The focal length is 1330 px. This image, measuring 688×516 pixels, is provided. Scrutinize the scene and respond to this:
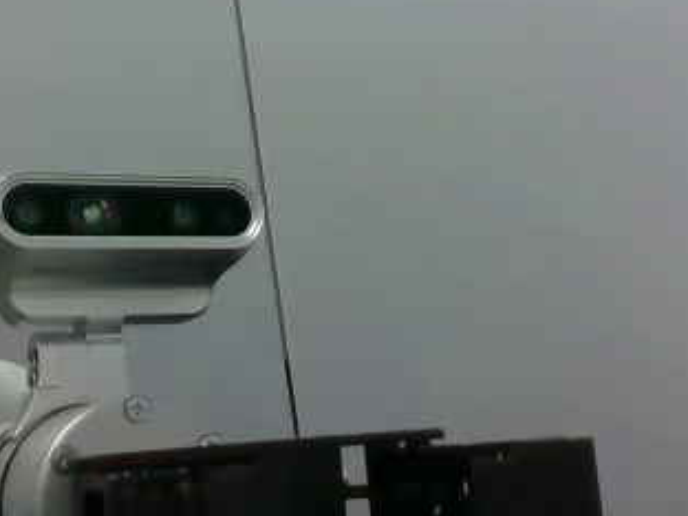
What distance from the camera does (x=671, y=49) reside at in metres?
0.790

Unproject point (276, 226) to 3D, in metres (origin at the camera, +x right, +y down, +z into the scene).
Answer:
(-0.038, -0.018, 0.754)

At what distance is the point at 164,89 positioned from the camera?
29.04 inches

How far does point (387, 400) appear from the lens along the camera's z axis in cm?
77.1

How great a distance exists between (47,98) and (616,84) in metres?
0.328

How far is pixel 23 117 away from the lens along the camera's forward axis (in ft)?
2.378

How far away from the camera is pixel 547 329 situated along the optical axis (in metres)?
0.786

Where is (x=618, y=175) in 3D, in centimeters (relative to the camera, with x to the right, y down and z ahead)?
(16.1, -4.9, 78.9)

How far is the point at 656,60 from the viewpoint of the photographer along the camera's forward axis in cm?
78.9

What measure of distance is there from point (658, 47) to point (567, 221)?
0.381 feet

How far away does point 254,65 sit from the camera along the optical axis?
747 millimetres

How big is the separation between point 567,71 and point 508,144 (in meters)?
0.056

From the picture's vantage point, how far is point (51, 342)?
0.423 m

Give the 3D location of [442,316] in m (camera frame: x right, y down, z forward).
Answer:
(0.056, 0.034, 0.774)

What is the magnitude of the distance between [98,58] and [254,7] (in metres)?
0.092

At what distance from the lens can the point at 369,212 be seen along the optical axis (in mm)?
763

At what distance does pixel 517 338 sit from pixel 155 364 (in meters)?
0.209

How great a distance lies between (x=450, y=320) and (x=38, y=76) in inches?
10.69
